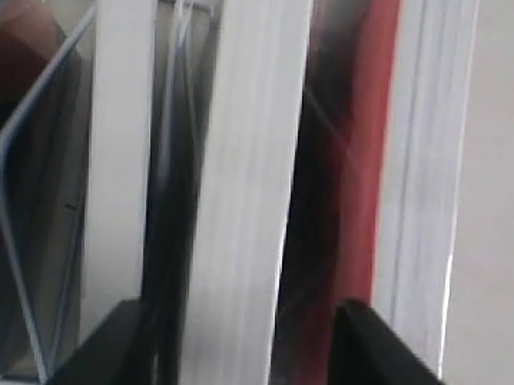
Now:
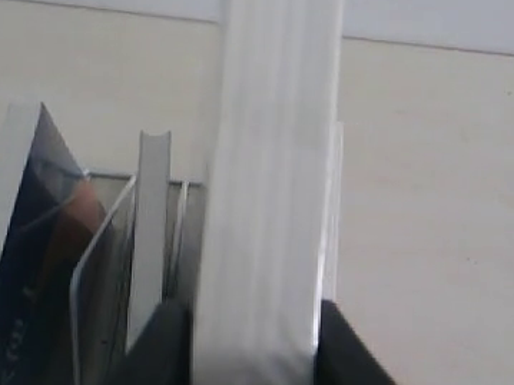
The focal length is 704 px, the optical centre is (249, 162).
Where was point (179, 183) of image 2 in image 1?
[172, 1]
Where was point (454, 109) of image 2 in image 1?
out of view
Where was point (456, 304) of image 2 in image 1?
out of view
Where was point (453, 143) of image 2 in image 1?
out of view
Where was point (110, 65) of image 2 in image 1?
out of view
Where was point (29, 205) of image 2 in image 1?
out of view
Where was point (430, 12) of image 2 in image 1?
out of view
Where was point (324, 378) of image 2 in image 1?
on the gripper
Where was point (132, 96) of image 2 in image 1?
out of view
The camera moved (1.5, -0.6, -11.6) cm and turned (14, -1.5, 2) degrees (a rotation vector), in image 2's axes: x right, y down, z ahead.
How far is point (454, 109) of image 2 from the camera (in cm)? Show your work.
Same point in image 1: out of view, so can't triangulate
Depth ≈ 51.9 cm
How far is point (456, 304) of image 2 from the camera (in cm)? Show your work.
Same point in image 1: out of view, so can't triangulate
Depth ≈ 47.1 cm
